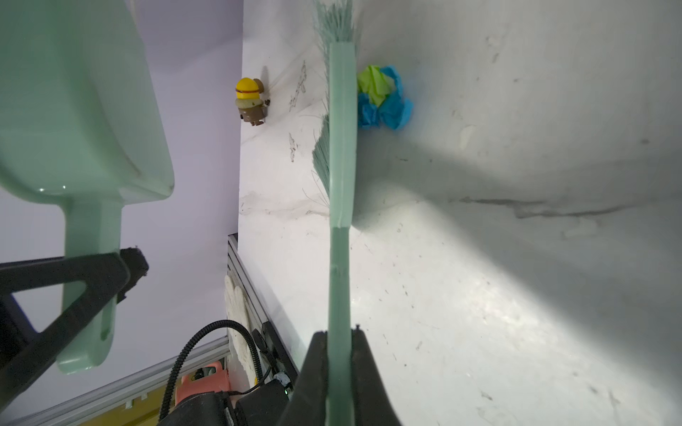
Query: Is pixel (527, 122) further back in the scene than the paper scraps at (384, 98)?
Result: Nope
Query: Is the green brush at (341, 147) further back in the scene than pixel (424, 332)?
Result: Nope
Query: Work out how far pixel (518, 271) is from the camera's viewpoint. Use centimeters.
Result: 10.4
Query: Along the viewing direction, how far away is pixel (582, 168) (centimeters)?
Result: 8.5
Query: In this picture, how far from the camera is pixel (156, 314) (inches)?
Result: 19.5
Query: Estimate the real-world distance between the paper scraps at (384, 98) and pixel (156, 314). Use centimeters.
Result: 60.1
